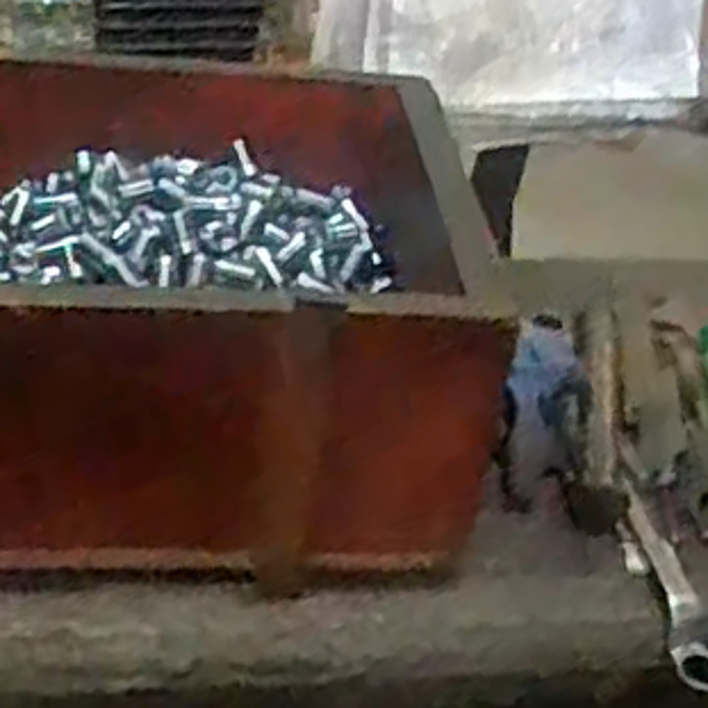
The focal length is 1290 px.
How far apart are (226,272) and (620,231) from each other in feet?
2.89

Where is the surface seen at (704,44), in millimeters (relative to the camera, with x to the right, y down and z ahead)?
(234, -207, 854)

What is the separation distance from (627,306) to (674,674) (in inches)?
10.67

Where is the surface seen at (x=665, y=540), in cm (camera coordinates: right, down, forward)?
(16.2, 9.6, 68.9)

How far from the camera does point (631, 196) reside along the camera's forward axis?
4.772 feet

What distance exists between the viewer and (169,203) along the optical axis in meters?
0.68

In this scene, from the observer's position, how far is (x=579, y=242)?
1.47 m

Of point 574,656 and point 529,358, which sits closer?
point 574,656

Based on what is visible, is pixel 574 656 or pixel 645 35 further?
pixel 645 35

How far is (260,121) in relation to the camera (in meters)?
0.75

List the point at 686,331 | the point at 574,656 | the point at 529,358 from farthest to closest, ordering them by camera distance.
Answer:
the point at 686,331 → the point at 529,358 → the point at 574,656

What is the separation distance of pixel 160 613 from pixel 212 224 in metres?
0.20

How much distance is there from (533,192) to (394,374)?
92.4cm

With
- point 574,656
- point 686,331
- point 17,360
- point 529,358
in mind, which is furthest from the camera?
point 686,331

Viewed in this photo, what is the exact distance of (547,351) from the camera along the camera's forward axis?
732 mm

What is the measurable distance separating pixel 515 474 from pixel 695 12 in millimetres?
342

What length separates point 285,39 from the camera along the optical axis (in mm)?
795

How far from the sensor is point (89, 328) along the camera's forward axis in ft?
1.81

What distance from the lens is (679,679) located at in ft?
2.12

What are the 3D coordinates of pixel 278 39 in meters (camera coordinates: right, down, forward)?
(-0.047, -0.198, 0.797)

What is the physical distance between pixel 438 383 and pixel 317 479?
72 millimetres

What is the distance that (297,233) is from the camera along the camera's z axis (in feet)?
2.30
